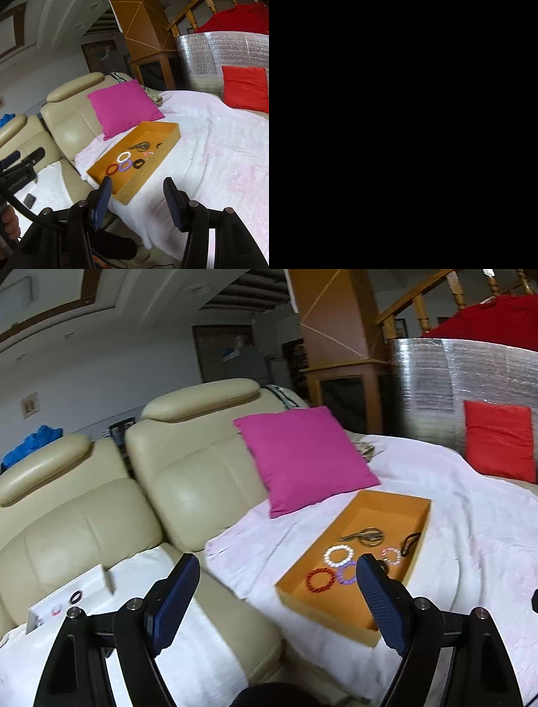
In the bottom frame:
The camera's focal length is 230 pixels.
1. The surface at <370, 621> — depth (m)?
0.312 m
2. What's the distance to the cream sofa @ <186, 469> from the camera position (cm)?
70.7 cm
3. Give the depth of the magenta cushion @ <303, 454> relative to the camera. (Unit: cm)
71.6 cm
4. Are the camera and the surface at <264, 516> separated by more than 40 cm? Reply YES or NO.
YES
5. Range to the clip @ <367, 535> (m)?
0.484 m
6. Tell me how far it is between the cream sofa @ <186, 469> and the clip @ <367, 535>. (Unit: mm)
560 mm
